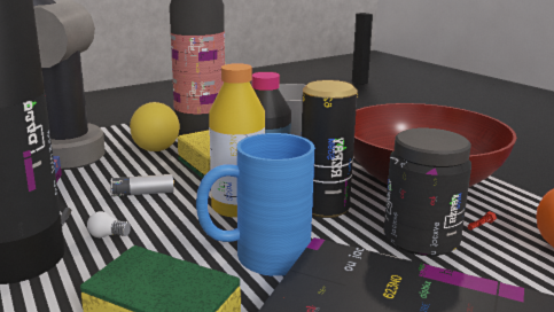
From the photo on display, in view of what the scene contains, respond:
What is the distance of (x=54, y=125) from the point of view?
2.231 feet

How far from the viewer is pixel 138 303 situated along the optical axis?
1.287ft

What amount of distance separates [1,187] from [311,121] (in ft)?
0.943

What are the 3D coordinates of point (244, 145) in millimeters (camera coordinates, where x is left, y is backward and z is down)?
(29, -492, -10)

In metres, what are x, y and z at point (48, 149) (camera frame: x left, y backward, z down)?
(0.195, -0.462, -0.005)

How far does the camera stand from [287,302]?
0.417 metres

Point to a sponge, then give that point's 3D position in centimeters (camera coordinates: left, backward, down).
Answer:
(163,302), at (8.1, -39.5, 10.4)

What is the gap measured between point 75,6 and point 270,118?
0.294 meters

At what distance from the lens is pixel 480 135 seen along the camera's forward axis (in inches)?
27.66

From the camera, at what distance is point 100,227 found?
52.2 centimetres

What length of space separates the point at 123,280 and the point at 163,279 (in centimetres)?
3.0

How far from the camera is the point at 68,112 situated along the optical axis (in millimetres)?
677

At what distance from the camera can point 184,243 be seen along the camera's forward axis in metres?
0.531

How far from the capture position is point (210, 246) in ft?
1.734
